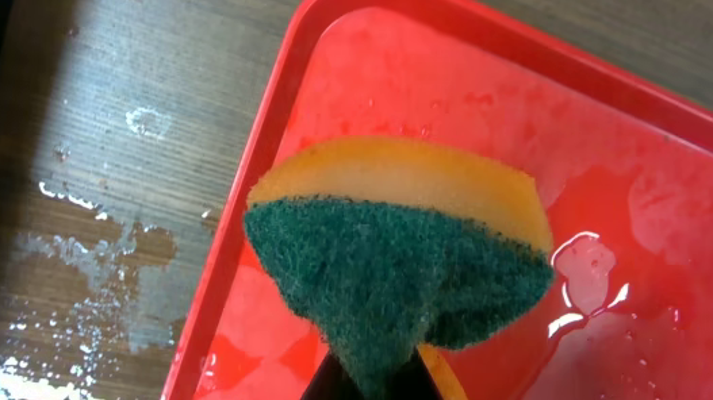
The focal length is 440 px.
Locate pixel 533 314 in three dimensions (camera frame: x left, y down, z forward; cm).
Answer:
(-10.0, 6.4, 24.1)

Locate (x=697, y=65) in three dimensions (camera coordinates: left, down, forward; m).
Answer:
(-0.201, -0.080, 0.249)

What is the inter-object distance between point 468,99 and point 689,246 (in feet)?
0.539

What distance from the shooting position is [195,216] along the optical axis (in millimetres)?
218

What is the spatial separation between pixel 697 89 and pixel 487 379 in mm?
210

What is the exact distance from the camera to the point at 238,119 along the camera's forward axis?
0.714ft

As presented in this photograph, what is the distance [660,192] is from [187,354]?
272 mm

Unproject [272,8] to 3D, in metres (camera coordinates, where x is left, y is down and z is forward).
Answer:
(0.041, -0.093, 0.217)

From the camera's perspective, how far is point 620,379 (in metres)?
0.252

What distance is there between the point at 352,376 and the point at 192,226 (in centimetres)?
16.5

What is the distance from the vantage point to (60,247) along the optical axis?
0.691 feet

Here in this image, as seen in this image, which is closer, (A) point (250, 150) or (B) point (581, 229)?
(A) point (250, 150)

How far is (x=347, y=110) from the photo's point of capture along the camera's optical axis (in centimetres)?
22.1

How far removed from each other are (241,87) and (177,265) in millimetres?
93

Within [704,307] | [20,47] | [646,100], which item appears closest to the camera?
[20,47]

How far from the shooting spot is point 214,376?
0.221 meters

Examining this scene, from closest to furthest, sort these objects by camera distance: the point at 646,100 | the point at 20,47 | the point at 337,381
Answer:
the point at 337,381 → the point at 20,47 → the point at 646,100

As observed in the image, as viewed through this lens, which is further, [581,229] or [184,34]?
[581,229]

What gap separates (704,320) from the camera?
0.257 metres

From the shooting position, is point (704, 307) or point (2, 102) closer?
point (2, 102)

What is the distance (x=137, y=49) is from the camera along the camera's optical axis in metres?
0.210

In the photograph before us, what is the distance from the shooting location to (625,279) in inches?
9.77

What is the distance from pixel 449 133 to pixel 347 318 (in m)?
0.175
